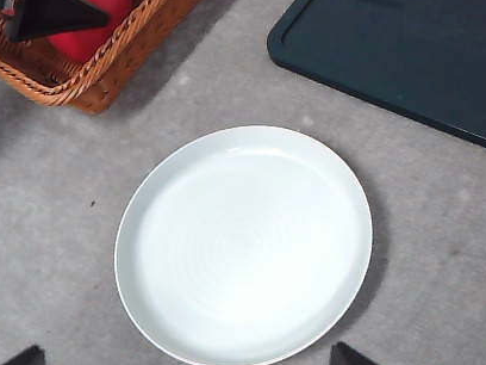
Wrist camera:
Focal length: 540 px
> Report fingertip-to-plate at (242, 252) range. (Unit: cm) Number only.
26.8
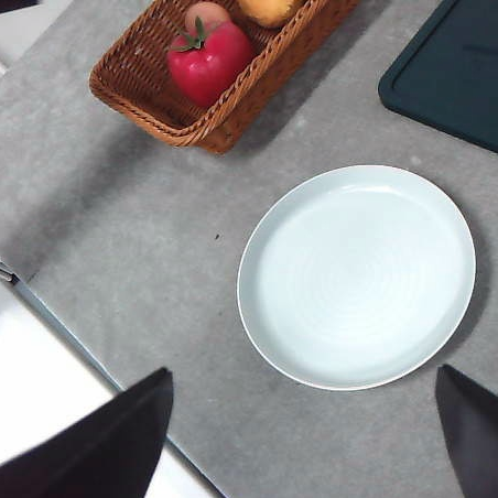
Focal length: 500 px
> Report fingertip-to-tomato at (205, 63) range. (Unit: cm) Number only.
41.4
